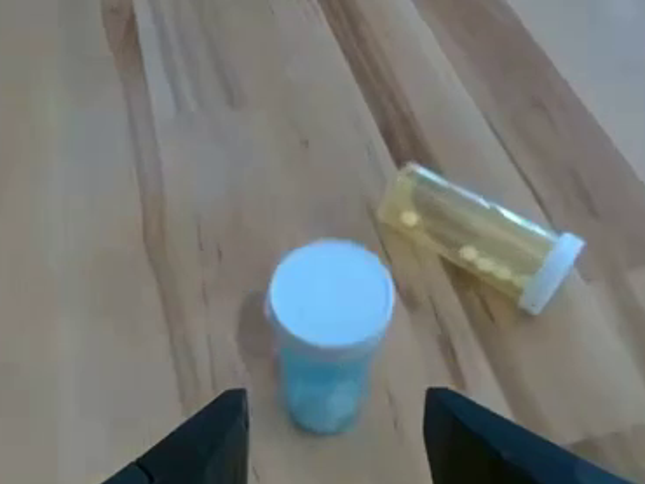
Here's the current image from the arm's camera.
Work out whether the yellow bottle @ column 483, row 235 or the blue bottle @ column 330, row 356 is the more distant one.
=> The yellow bottle
Width across the blue bottle @ column 330, row 356, please. Round it.
=> 2 cm
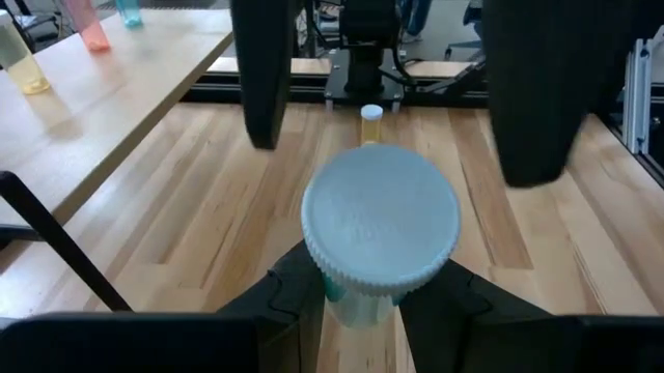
Width across the bottle @ column 379, row 237, please. Round it.
=> 3 cm
